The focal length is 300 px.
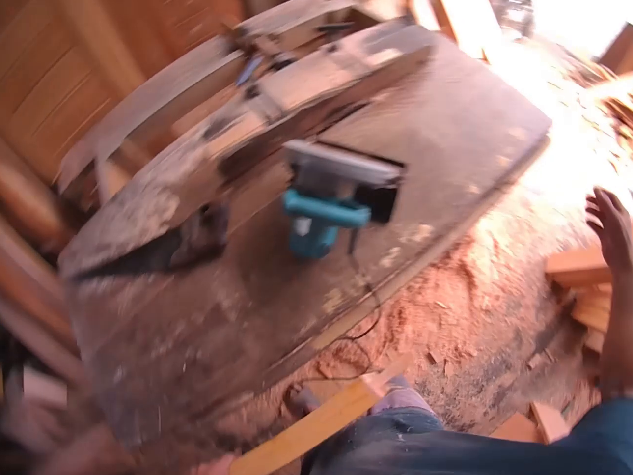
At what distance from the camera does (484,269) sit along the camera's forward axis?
1.313 metres

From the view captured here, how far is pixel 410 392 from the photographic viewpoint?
2.314 feet

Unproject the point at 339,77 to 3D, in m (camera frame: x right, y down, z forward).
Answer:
(0.056, -0.464, 0.791)

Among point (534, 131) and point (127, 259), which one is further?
point (127, 259)

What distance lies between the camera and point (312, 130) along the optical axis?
0.728 metres

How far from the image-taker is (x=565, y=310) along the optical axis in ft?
3.888

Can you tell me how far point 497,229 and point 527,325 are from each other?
0.542 meters

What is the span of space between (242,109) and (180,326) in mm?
604

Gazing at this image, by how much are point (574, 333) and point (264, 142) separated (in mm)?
1733

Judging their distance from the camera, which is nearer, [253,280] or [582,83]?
[253,280]

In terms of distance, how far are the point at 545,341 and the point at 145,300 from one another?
5.625 feet

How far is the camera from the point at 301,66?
0.843 metres

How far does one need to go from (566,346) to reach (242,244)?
1639mm

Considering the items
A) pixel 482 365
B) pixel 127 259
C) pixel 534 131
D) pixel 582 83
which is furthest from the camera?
pixel 582 83

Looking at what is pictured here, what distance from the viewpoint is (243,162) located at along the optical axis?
722mm

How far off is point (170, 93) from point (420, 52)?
94.2cm

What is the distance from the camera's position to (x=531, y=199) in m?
1.428

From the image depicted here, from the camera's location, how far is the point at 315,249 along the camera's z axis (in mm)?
565

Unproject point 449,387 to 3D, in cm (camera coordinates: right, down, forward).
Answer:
(59.9, 72.4, 120.2)

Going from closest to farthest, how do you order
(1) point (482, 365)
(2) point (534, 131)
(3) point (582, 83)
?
(2) point (534, 131)
(1) point (482, 365)
(3) point (582, 83)

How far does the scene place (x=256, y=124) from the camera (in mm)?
775

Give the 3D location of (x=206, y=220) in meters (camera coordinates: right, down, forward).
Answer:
(-0.258, -0.037, 0.669)
